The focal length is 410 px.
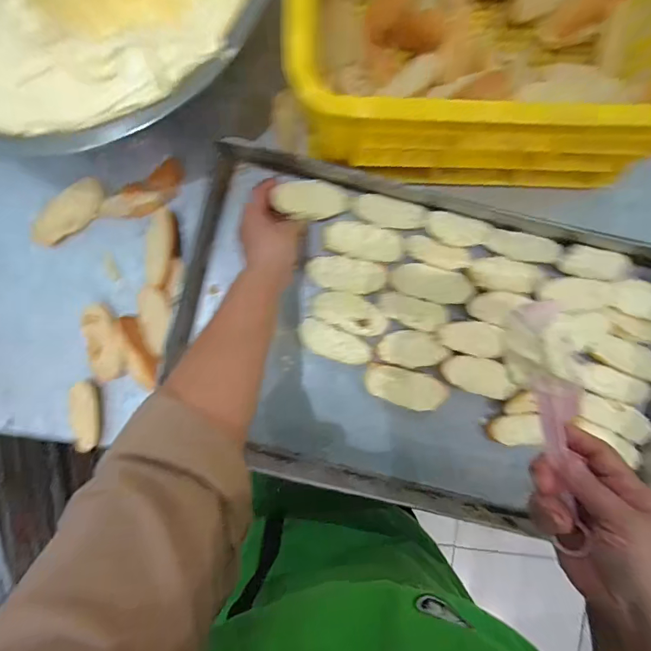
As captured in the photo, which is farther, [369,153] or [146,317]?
[146,317]

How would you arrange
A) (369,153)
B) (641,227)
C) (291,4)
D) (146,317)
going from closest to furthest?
(291,4) → (369,153) → (146,317) → (641,227)

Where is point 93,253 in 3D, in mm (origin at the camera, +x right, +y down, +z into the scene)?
(-301, -93, 527)

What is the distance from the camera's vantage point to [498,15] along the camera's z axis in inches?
19.92

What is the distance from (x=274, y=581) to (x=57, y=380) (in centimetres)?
37.6

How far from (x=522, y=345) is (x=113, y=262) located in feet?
1.603

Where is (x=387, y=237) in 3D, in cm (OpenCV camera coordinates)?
(7.8, -11.0, 50.9)

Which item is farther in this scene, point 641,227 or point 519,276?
point 641,227

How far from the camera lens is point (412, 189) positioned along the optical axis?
494 mm

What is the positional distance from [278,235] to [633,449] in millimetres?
519

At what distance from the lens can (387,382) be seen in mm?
516

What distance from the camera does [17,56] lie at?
339mm

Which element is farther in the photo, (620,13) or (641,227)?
(641,227)

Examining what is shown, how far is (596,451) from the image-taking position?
0.304 metres

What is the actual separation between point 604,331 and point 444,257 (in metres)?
0.223

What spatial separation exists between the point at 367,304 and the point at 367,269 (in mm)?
43

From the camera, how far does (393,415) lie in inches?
20.94

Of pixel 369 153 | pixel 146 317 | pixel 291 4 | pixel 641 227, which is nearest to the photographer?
pixel 291 4

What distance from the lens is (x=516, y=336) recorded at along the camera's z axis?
0.329 meters

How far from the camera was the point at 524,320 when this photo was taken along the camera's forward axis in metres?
0.338

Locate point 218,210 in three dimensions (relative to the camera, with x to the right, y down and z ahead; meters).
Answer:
(-0.134, -0.143, 0.508)

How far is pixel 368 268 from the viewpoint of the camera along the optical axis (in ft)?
1.671

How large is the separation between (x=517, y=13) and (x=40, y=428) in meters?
0.800
